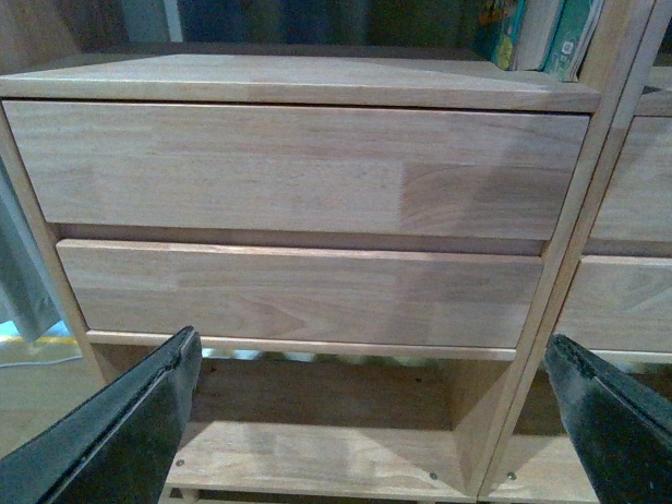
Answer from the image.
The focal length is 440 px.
depth to the drawer fronts @ <296, 168> ... 42.5 cm
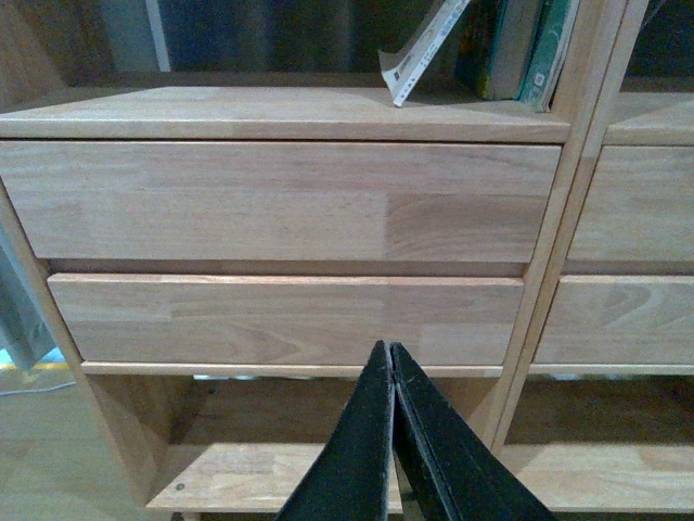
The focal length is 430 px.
depth to the teal book @ <548, 55> ... 42.0 cm
